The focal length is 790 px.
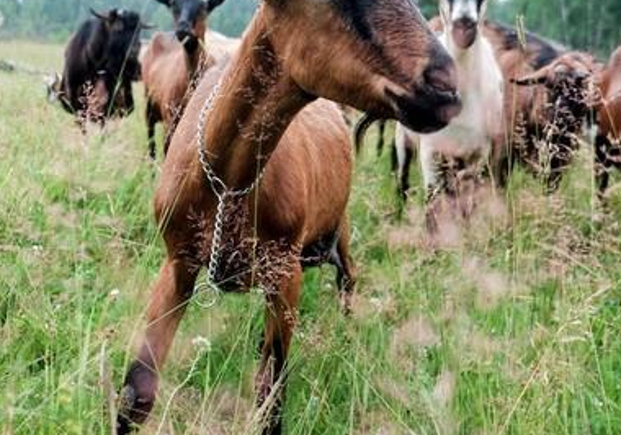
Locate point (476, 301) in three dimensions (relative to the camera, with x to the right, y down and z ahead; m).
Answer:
(0.76, 0.38, 3.55)

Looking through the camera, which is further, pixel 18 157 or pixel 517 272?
pixel 18 157

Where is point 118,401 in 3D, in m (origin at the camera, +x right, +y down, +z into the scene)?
(-0.61, 0.59, 2.62)

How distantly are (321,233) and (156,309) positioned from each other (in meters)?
1.07

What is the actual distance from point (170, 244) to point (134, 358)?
19.3 inches

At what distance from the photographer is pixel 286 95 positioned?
262cm

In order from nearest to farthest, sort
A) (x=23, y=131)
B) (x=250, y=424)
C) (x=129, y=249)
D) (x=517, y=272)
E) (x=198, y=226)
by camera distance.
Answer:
(x=250, y=424), (x=198, y=226), (x=517, y=272), (x=129, y=249), (x=23, y=131)

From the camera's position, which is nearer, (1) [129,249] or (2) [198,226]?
(2) [198,226]

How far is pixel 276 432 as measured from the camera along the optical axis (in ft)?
9.37

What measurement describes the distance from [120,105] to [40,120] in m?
2.55

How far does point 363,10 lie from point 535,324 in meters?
1.66

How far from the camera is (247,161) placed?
9.06 ft

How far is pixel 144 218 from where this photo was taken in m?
4.95

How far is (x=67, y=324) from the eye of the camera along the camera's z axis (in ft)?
8.90

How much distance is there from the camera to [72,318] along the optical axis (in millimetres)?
3211

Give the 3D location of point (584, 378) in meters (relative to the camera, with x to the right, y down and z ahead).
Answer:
(1.01, 0.59, 2.85)

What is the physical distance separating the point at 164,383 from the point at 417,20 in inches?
58.0

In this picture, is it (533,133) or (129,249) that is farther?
(533,133)

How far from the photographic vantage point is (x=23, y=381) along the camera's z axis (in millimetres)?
2489

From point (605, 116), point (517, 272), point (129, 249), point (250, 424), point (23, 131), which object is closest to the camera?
point (250, 424)

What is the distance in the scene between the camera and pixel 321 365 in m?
3.13

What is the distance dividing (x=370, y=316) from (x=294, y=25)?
155cm

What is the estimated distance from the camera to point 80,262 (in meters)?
3.44
